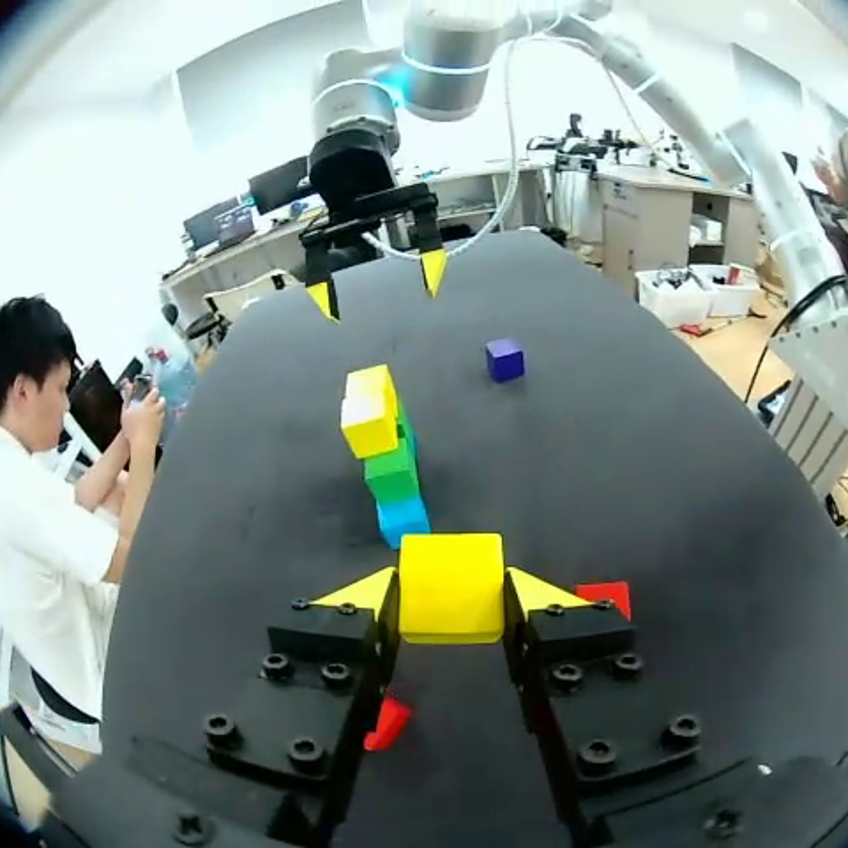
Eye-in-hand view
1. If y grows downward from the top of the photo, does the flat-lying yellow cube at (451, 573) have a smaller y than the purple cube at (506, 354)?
No.
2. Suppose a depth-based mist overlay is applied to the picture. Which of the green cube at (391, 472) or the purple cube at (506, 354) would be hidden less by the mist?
The green cube.
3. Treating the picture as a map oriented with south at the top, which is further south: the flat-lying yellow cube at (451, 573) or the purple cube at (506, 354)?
The purple cube.
